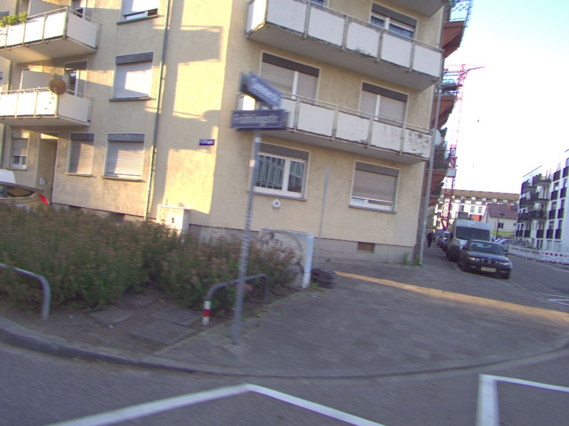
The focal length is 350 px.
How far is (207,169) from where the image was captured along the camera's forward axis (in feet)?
36.8

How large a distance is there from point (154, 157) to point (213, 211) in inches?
120

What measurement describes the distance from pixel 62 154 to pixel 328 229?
37.1 ft

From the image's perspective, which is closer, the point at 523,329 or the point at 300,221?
the point at 523,329

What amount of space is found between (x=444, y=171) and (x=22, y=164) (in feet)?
64.6

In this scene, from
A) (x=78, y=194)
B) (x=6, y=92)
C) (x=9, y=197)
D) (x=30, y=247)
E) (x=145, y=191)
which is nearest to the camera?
(x=30, y=247)

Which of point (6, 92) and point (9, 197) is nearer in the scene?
point (9, 197)

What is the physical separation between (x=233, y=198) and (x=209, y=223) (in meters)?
1.05

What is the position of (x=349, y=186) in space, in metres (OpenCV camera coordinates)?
(2.36, -0.91, 12.82)

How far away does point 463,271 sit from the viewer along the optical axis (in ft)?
50.0

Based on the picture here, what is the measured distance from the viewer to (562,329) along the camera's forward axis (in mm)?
6423

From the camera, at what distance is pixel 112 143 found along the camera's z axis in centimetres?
1339

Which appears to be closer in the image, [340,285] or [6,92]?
[340,285]

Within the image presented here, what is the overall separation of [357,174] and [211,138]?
5.43 meters

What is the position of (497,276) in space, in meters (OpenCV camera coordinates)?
(9.18, 2.65, 14.99)

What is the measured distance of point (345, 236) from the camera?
12858 mm

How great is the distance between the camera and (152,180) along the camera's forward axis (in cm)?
1220

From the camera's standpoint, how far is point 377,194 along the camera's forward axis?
527 inches

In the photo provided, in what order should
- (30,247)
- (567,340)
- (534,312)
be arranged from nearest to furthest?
1. (30,247)
2. (567,340)
3. (534,312)

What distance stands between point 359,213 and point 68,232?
949 cm

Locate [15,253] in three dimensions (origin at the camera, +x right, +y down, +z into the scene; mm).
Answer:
(-3787, 552, 4953)

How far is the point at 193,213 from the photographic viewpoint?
11.4 meters

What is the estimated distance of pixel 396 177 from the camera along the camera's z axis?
13.7 meters
